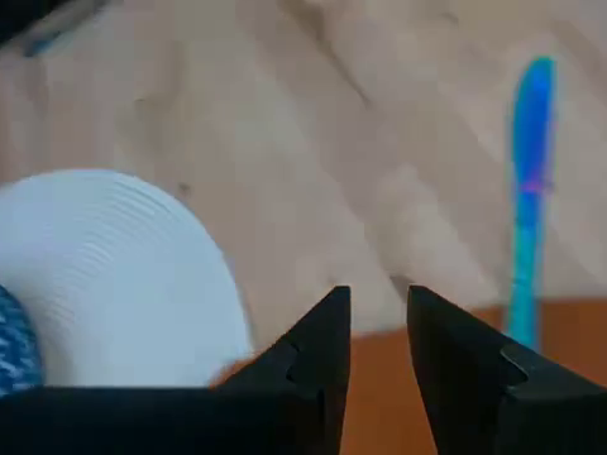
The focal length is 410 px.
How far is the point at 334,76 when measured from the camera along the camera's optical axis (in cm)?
28.5

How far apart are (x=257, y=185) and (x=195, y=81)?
0.377 feet

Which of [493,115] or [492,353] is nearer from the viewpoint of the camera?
[492,353]

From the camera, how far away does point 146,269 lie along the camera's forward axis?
0.28 m

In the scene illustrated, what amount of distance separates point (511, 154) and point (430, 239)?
2.67 inches

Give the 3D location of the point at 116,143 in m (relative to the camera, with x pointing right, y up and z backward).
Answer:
(-0.145, 0.066, -0.334)

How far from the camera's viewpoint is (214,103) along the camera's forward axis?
314mm

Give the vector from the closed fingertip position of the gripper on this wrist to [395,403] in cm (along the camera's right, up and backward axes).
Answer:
(2.5, -6.9, -9.2)

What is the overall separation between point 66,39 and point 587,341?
0.48 m

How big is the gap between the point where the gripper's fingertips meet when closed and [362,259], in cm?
12.7

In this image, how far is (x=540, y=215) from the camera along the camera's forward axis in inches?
8.19

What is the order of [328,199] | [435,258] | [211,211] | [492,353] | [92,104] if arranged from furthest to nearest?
[92,104] → [211,211] → [328,199] → [435,258] → [492,353]

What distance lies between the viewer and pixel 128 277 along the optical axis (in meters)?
0.28

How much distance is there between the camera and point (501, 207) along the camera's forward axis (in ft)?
0.71

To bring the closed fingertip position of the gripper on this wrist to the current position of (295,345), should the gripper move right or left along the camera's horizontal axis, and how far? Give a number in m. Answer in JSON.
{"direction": "left", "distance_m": 0.021}

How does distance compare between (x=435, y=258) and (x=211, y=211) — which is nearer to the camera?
(x=435, y=258)

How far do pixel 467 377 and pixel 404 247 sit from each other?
165mm

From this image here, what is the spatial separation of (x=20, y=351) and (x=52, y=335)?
0.02 m

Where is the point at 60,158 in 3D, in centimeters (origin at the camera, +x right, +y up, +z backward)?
(-19.7, 5.6, -35.0)

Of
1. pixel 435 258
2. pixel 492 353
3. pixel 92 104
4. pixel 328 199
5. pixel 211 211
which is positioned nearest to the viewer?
pixel 492 353

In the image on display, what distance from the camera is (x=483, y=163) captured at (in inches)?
8.98

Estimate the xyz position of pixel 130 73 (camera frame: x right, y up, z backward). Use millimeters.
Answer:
(-145, 129, -358)

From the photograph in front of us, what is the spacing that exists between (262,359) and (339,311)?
2.5cm

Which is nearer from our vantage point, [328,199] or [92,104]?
[328,199]

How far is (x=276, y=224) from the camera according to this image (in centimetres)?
26.1

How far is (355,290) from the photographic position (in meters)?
0.23

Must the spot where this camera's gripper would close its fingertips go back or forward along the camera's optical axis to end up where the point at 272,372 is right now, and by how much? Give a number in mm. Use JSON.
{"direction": "back", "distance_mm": 46}
